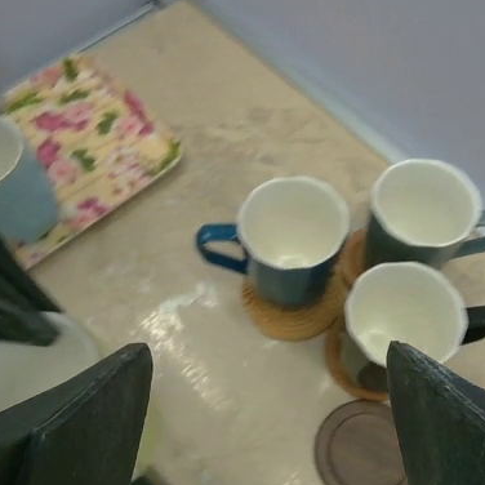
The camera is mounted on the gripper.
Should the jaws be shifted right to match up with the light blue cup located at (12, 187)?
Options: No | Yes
No
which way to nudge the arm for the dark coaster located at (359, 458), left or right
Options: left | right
right
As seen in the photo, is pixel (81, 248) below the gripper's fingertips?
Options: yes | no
no
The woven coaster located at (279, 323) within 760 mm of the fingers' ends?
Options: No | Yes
Yes
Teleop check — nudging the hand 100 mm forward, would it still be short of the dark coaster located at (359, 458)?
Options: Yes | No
No
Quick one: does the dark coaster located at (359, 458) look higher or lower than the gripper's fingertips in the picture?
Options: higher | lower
lower
